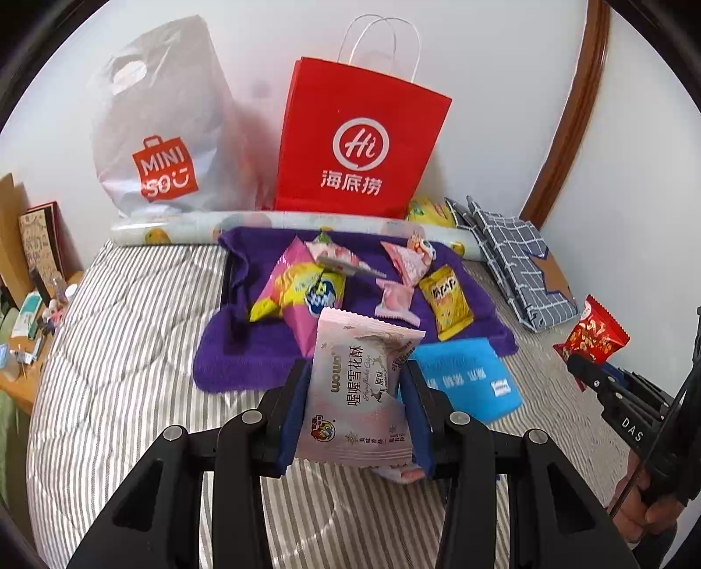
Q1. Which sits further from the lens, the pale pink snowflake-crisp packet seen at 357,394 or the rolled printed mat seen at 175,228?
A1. the rolled printed mat

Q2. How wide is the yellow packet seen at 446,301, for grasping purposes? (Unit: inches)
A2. 1.8 in

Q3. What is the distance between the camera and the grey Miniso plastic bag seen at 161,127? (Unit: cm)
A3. 21.1 cm

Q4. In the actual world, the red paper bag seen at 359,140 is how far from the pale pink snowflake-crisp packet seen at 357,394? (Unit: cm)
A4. 35.6 cm

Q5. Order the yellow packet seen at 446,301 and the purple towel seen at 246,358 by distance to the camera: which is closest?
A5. the purple towel

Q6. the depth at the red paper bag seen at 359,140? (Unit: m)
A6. 0.344 m

